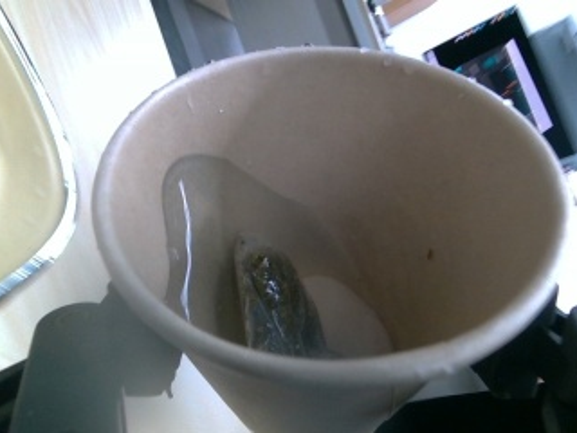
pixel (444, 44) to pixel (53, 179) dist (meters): 1.637
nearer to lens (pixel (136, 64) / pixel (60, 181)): pixel (60, 181)
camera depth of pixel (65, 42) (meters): 0.310
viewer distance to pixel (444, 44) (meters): 1.484
